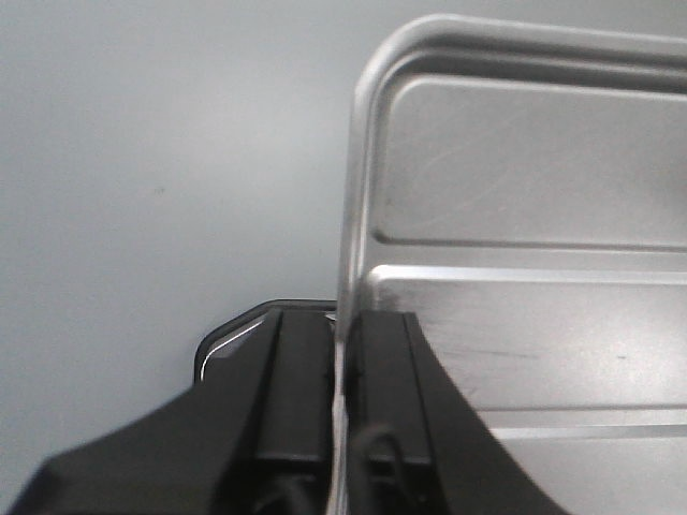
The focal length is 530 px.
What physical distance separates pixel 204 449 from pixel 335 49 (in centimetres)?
109.6

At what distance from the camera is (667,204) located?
0.495 feet

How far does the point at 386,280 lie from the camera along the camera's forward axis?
14.3 centimetres

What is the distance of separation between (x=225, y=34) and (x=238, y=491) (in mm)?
1187

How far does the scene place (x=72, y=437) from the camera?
100.9 cm

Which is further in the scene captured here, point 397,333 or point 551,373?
point 551,373

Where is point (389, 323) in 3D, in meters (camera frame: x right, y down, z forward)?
(0.012, 0.019, 0.113)

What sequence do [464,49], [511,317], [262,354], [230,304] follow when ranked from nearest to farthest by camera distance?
[262,354], [464,49], [511,317], [230,304]

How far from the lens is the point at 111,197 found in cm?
90.6

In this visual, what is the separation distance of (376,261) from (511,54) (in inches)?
2.40

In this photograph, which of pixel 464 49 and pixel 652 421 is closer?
pixel 464 49

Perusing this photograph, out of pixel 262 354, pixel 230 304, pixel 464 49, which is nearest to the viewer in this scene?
pixel 262 354

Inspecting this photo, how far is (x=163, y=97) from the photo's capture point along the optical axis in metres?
1.141

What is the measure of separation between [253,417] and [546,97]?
0.349 feet

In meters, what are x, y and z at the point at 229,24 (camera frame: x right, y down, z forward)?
(-0.214, -0.439, 1.114)

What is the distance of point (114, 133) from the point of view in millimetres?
1035

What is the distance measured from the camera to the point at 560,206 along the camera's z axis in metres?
0.146

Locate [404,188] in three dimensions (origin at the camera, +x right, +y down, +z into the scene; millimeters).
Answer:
(19, -12, 138)

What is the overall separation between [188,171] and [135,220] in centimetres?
12.5

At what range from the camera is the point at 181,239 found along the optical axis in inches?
36.83

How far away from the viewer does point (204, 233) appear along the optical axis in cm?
94.7

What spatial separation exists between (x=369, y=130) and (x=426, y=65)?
0.067 feet

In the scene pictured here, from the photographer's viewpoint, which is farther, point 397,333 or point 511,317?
point 511,317
